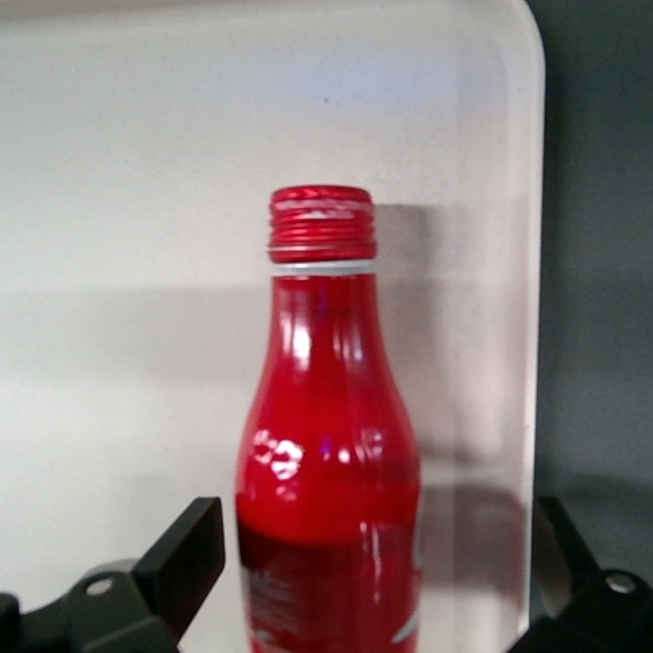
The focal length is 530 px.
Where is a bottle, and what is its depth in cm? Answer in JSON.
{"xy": [327, 476], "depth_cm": 12.6}
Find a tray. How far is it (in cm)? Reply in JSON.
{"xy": [134, 129], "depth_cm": 17.1}
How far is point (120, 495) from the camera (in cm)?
19.0
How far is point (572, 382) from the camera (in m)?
0.16
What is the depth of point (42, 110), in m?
0.17
